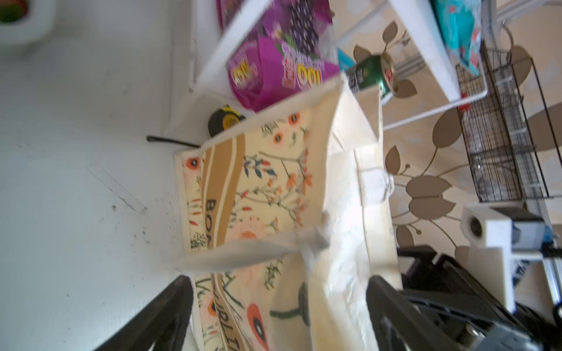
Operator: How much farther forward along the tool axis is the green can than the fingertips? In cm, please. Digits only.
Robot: 23.6
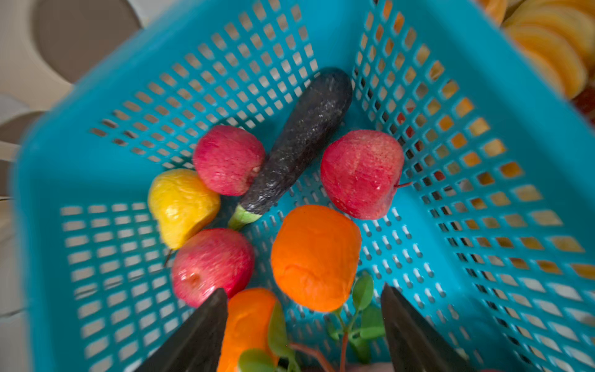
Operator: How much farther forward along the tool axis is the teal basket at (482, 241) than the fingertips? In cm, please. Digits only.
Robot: 3.4
